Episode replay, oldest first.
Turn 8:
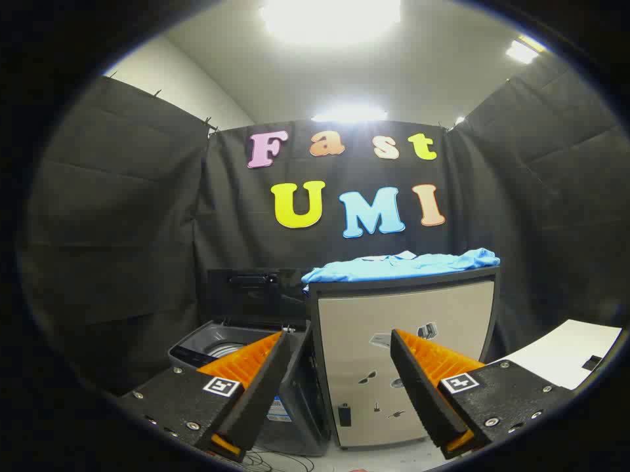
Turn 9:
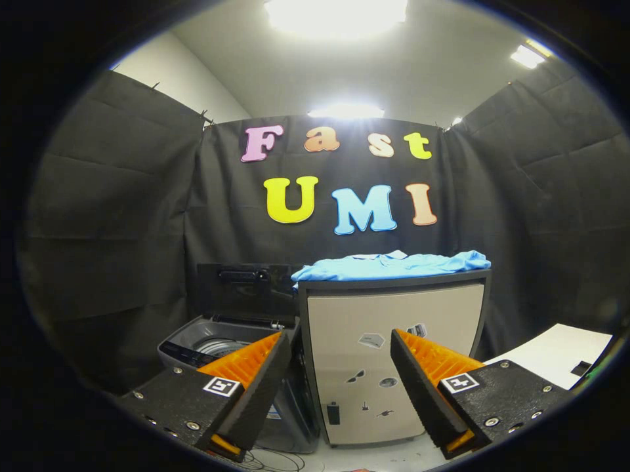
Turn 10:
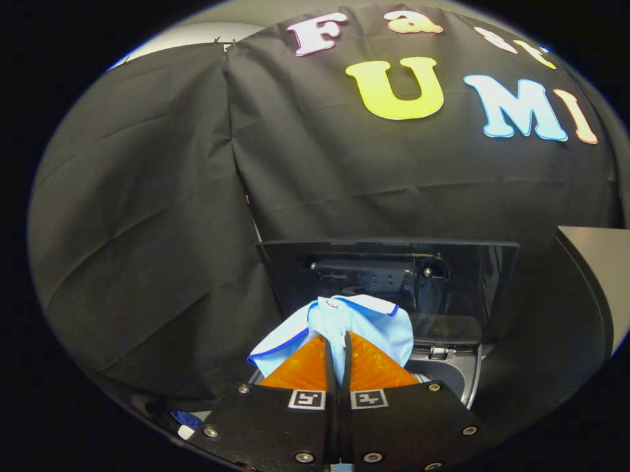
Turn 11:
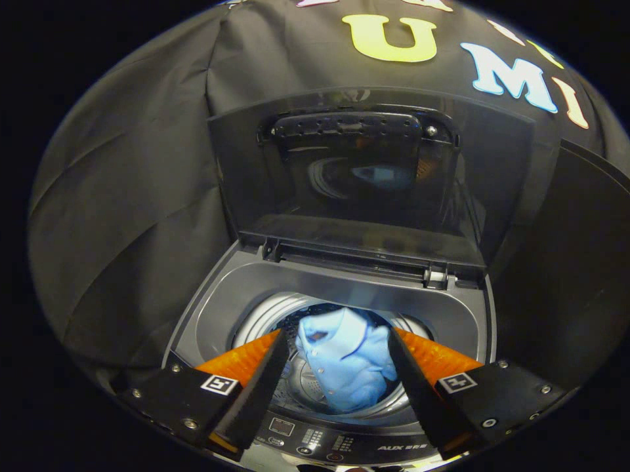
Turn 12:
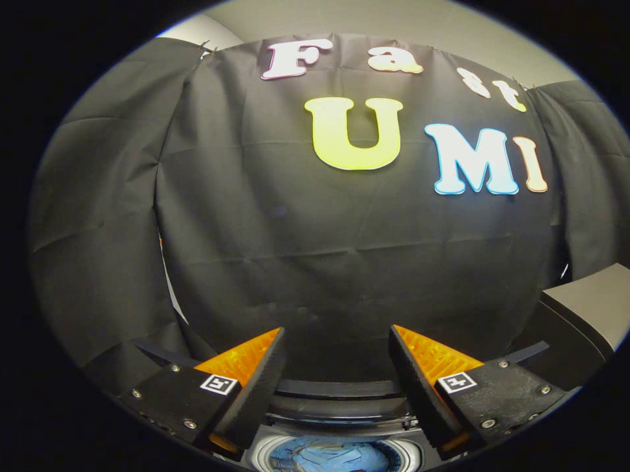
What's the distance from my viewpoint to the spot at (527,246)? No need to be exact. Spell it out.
fifty-three centimetres
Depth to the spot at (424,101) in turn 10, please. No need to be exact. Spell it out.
fifty centimetres
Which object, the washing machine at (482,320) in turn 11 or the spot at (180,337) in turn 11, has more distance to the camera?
the spot at (180,337) in turn 11
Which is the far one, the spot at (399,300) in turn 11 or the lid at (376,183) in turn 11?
the spot at (399,300) in turn 11
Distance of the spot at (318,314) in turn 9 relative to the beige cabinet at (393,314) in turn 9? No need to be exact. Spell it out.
thirteen centimetres
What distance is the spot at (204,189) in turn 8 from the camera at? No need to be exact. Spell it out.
one hundred eighteen centimetres
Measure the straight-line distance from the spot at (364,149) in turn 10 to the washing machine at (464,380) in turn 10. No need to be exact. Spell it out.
seventy-four centimetres
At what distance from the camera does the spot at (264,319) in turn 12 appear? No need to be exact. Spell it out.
sixty-four centimetres
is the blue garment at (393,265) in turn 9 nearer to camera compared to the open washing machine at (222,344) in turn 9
yep
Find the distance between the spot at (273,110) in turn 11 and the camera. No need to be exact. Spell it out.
eighteen centimetres
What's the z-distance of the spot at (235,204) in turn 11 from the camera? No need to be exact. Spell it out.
twenty-nine centimetres
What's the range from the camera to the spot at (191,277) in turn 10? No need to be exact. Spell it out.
sixty-two centimetres
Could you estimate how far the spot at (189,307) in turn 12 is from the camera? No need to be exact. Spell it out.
fifty-eight centimetres
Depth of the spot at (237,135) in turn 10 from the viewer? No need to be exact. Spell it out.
sixty-nine centimetres
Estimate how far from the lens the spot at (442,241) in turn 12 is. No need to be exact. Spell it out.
sixty-one centimetres
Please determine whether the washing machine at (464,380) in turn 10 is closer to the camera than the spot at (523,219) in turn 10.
yep
